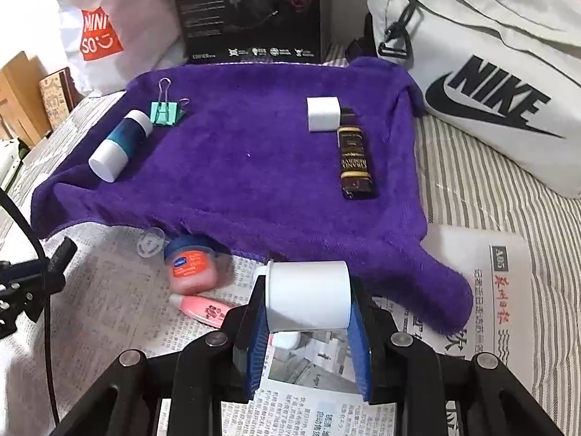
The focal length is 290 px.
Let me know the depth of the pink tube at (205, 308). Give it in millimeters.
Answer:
I'd say 162 millimeters.
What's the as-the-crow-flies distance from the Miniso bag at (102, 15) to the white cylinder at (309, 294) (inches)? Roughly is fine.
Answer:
My estimate is 16 inches.
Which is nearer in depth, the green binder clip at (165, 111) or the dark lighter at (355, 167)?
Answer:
the dark lighter
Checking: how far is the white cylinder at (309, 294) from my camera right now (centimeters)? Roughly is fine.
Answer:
Around 10 centimeters.
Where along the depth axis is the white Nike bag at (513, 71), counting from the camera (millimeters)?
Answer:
It's about 178 millimeters away.
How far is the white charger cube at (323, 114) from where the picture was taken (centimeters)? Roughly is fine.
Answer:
Estimated at 24 centimeters.
